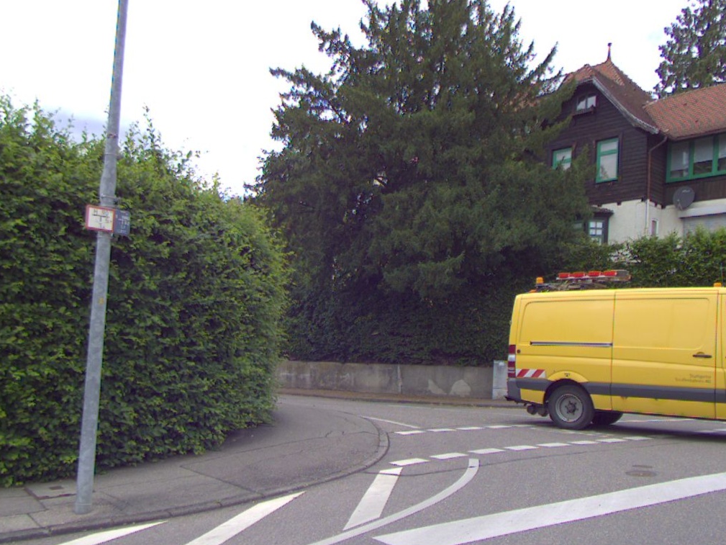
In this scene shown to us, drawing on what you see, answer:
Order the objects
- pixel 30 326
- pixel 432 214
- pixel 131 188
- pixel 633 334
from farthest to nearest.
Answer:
1. pixel 432 214
2. pixel 633 334
3. pixel 131 188
4. pixel 30 326

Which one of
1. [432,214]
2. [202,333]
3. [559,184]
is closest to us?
[202,333]

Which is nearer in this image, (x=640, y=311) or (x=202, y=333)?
(x=202, y=333)

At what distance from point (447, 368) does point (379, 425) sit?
1332 cm

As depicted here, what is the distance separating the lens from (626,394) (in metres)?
12.0

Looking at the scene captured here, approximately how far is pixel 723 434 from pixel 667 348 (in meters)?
1.61

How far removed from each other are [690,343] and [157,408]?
8.25 m

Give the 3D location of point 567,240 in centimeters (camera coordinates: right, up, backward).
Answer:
(641, 94, -2341)

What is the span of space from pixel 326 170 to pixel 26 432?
1557 cm

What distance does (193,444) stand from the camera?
8417 mm

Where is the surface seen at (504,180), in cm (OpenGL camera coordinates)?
(411, 258, -2165)

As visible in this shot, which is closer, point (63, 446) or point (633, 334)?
point (63, 446)

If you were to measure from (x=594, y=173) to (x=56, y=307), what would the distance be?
28.5 m

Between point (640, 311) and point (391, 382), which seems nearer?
point (640, 311)

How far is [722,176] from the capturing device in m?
29.7

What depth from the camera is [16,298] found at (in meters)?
7.16

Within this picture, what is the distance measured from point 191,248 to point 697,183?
87.9 feet

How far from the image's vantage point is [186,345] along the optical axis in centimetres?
841

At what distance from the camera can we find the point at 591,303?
495 inches

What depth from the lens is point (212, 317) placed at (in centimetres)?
911

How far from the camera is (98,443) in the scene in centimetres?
754

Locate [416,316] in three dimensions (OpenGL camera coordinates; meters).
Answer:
(1.84, -1.49, -24.91)

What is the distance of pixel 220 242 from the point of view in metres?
10.2
